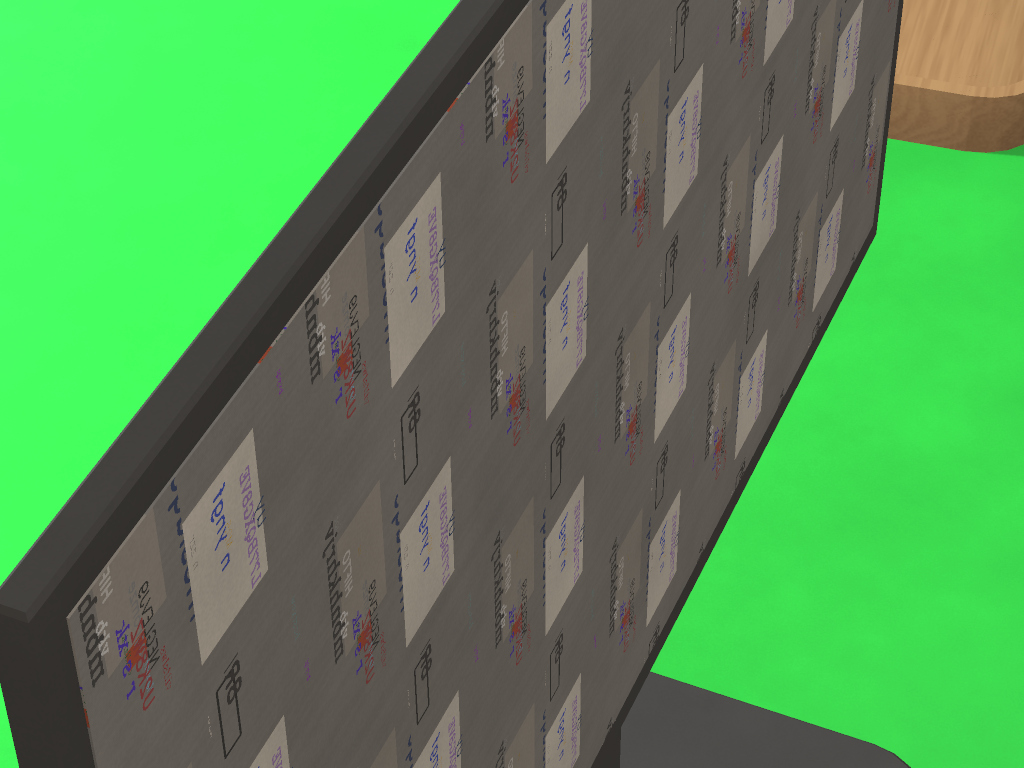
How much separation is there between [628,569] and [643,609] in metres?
0.034

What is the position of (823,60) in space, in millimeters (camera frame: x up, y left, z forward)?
(99, -95, 776)

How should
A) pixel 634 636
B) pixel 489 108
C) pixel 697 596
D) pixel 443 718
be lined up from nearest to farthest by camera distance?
pixel 489 108
pixel 443 718
pixel 634 636
pixel 697 596

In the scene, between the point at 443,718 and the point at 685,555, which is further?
the point at 685,555

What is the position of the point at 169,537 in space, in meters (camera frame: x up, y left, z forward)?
(-0.025, 0.057, 0.419)

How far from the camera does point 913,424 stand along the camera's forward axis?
1026mm

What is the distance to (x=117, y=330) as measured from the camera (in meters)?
1.071

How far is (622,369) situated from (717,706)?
0.281 m

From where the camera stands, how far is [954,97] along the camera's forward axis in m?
1.138

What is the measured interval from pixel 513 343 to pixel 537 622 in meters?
0.108

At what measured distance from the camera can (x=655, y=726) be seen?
2.953 feet

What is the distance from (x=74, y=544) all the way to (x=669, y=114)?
27.8 centimetres

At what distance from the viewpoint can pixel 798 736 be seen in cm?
89.6

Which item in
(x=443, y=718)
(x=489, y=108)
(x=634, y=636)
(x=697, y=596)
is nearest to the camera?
(x=489, y=108)

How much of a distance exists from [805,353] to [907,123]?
31.2 centimetres

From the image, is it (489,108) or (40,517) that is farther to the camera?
(40,517)

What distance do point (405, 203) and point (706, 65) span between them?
193 mm

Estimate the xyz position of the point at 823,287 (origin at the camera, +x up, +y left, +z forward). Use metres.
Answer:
(0.033, -0.107, 0.871)

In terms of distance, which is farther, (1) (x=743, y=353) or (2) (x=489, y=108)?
(1) (x=743, y=353)

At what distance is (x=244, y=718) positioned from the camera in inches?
18.65

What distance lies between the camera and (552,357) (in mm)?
595

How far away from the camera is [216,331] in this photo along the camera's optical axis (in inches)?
16.83

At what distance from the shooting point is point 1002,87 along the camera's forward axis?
114.0 cm
